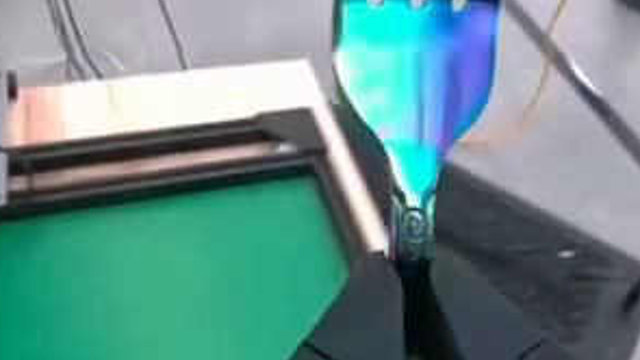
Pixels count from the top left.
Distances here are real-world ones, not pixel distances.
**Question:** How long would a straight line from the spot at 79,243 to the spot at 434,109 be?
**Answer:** 55.4 cm

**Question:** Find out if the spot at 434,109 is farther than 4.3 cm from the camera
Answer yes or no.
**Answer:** Yes

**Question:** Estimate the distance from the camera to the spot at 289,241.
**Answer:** 64.2 cm

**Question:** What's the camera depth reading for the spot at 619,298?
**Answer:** 98.7 cm

